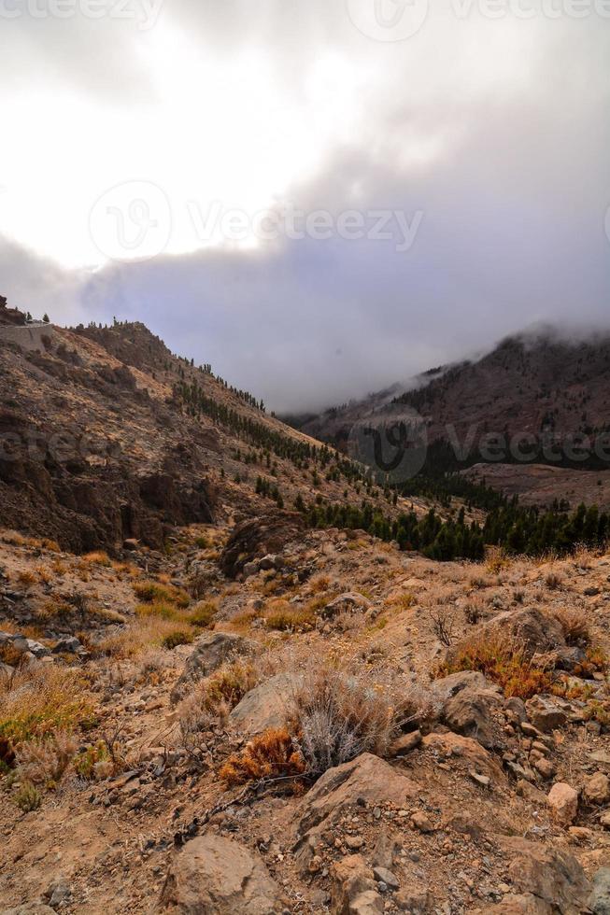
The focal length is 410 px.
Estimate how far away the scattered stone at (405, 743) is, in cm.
379.1
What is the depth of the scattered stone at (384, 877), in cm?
249.8
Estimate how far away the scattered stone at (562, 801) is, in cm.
334.0
